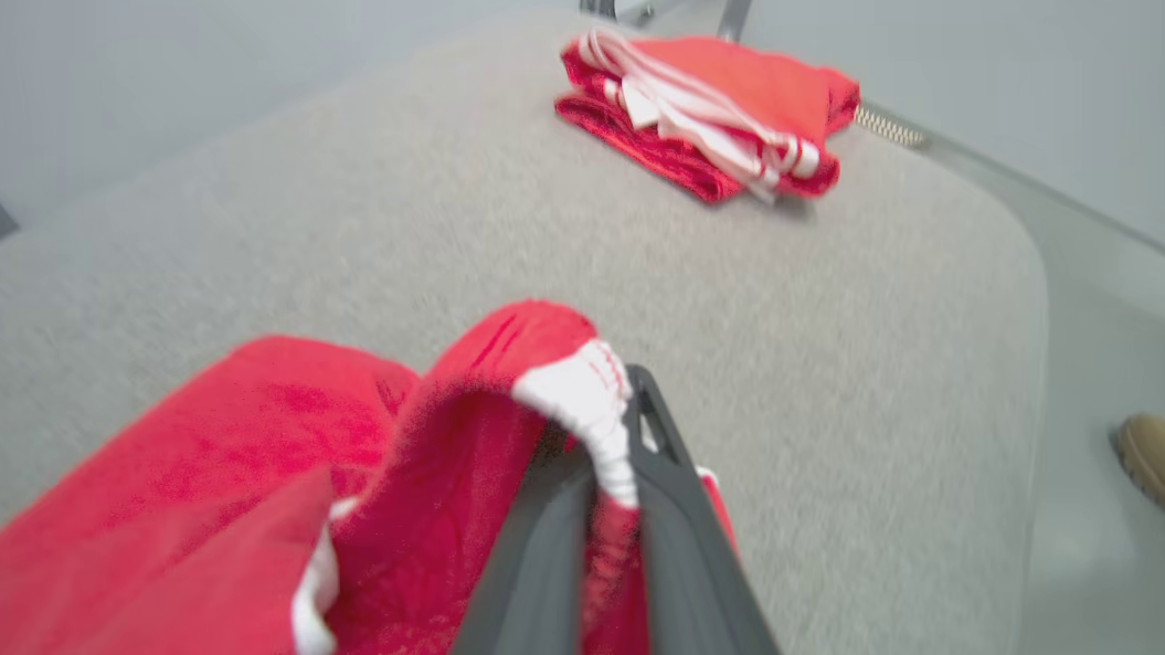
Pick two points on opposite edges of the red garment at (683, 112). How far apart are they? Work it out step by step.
Real size: about 16.5 cm
Edge pixels: (572, 83), (827, 150)
Apparent size = sqrt((827 - 572)^2 + (150 - 83)^2) = 264 px
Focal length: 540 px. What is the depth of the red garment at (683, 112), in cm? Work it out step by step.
Distance = focal length * real size / apparent size = 540 * 16.5 / 264 = 33.8 cm
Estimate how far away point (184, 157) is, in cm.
29.7
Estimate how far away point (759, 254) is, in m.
0.304
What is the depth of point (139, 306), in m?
0.227
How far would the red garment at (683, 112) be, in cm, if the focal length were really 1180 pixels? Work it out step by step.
Distance = focal length * real size / apparent size = 1180 * 16.5 / 264 = 73.8 cm
